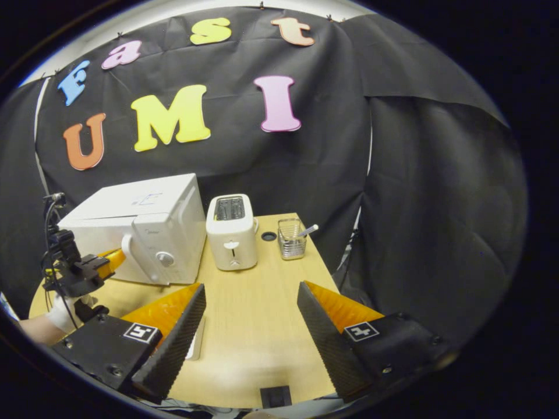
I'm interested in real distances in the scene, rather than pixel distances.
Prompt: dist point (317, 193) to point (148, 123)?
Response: 86.7 cm

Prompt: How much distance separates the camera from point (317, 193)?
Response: 88.9 cm

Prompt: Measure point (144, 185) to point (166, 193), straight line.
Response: 15.9 cm

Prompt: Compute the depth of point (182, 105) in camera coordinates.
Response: 60.1 cm

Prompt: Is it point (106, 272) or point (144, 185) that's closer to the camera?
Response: Point (106, 272)

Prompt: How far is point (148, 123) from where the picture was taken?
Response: 58.9 cm

